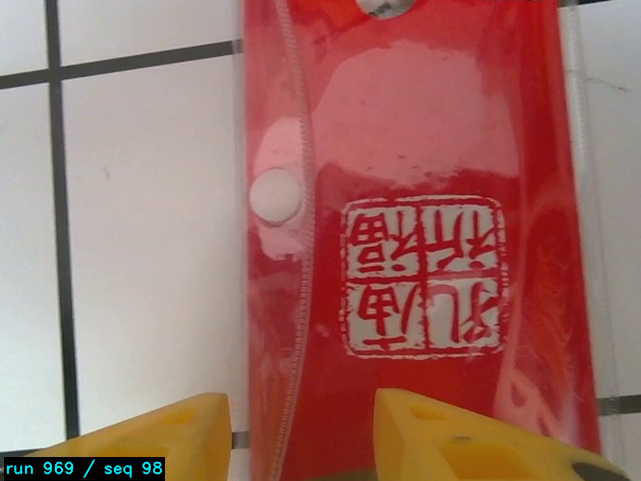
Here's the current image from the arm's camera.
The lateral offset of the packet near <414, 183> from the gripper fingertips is 0.025m to the right.
